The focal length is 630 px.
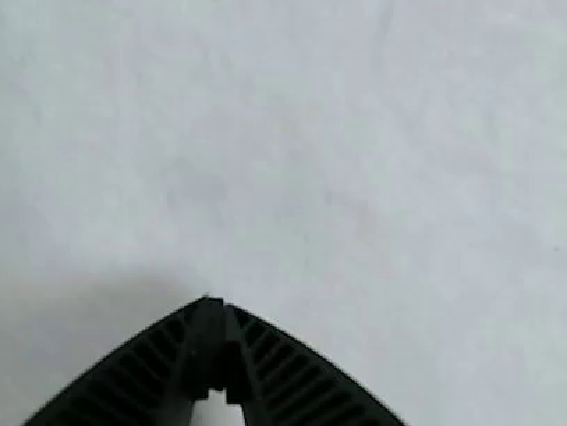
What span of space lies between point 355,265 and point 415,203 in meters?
0.021

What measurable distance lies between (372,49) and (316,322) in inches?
2.79

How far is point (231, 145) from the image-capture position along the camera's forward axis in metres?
0.160

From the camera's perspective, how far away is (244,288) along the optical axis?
15.5 cm

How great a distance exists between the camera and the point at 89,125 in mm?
162

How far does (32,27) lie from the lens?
0.167 metres

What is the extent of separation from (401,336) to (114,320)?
71 millimetres

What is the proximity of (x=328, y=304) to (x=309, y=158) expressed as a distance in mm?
37

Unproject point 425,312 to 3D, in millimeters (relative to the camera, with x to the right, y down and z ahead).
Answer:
(34, 24, 154)

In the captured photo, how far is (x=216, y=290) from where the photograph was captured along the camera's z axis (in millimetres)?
154

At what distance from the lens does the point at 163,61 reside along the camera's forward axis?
0.164 m

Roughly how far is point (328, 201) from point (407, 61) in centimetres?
4.1

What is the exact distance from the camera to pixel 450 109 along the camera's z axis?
0.161m

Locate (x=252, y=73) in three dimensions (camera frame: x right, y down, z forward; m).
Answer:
(-0.008, -0.036, 0.163)

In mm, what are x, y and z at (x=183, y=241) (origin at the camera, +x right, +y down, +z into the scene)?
(-25, 7, 157)

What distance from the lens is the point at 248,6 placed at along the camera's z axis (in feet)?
0.544

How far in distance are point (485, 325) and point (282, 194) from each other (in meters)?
0.059

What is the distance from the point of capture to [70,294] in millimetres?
155
